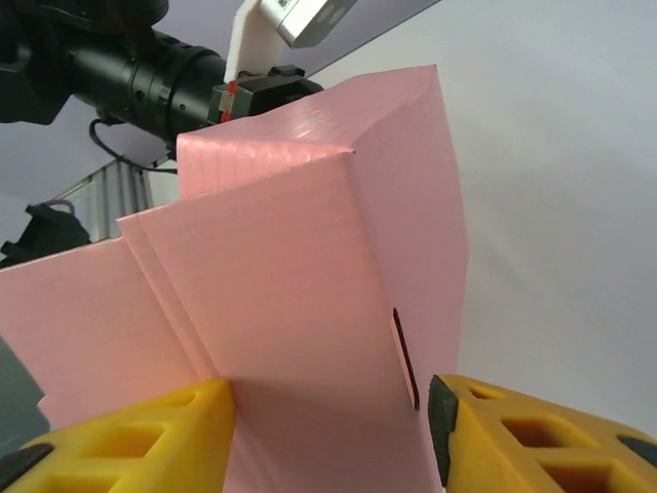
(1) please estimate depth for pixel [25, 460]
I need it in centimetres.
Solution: 6.0
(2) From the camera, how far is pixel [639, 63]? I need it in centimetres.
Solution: 44.7
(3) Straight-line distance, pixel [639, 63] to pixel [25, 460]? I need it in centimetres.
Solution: 60.1
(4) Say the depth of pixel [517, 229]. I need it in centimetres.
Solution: 38.4
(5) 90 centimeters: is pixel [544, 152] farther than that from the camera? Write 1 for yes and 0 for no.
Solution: 0
